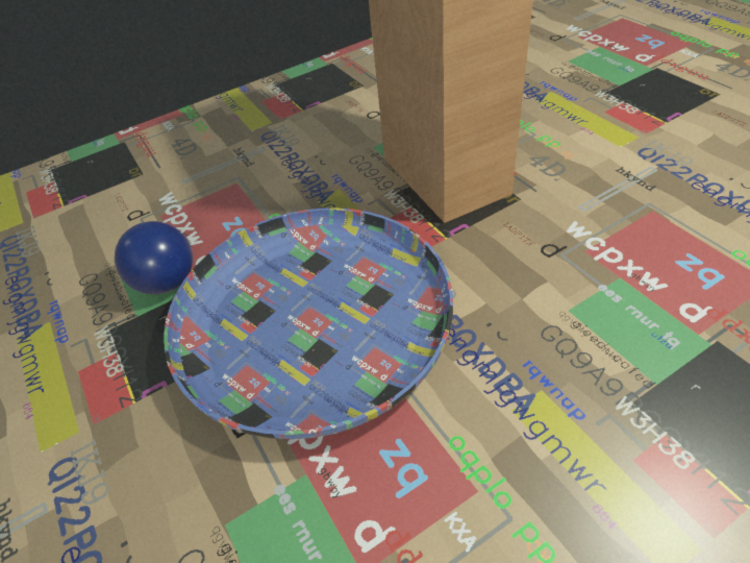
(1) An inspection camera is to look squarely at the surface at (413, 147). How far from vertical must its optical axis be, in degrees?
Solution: Approx. 90°.
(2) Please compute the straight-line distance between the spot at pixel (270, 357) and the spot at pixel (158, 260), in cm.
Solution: Approx. 11.0 centimeters.
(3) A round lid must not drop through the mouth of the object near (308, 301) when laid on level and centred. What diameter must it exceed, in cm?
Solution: Approx. 19.7 centimeters.
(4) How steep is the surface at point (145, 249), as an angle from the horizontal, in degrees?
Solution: Approx. 36°.
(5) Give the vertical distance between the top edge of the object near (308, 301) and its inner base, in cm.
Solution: Approx. 2.2 centimeters.
